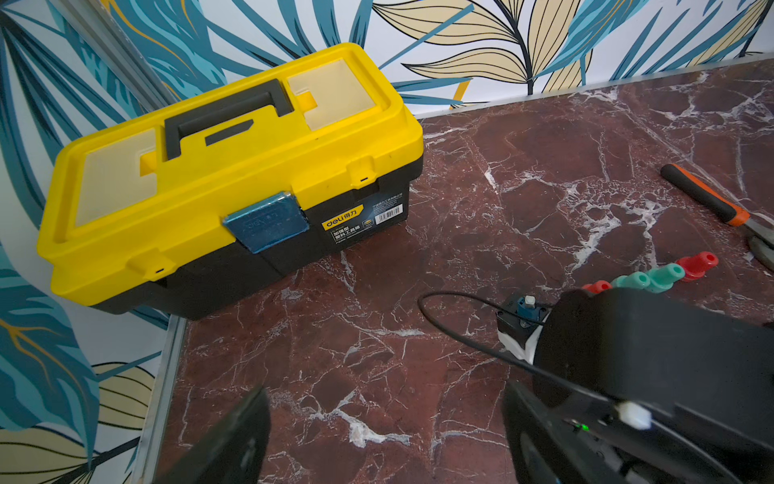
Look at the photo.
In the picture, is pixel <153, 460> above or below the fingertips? below
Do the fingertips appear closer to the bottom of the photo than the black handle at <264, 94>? yes
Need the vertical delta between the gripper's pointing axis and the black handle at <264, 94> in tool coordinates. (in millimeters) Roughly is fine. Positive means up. 88
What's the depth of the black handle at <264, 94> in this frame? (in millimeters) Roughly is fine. 296
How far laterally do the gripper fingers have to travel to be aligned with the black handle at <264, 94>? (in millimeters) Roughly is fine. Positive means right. -133
